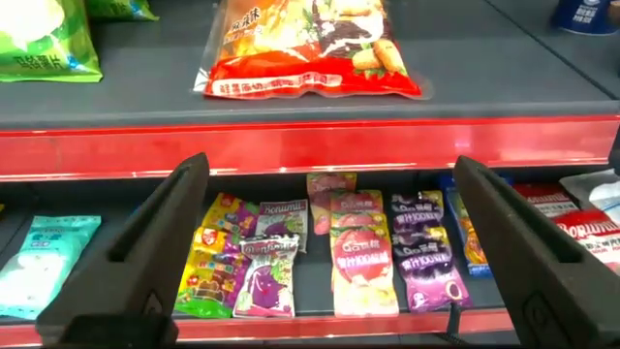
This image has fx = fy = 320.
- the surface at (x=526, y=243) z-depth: 86 millimeters
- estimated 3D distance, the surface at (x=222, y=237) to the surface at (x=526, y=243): 594 millimeters
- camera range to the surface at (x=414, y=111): 245 millimeters
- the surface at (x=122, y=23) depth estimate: 388 millimeters
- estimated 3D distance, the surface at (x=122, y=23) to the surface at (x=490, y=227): 453 millimeters
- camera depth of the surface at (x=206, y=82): 265 millimeters
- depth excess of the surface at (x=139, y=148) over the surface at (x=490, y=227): 142 millimeters
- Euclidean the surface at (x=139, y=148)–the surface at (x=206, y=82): 75 millimeters
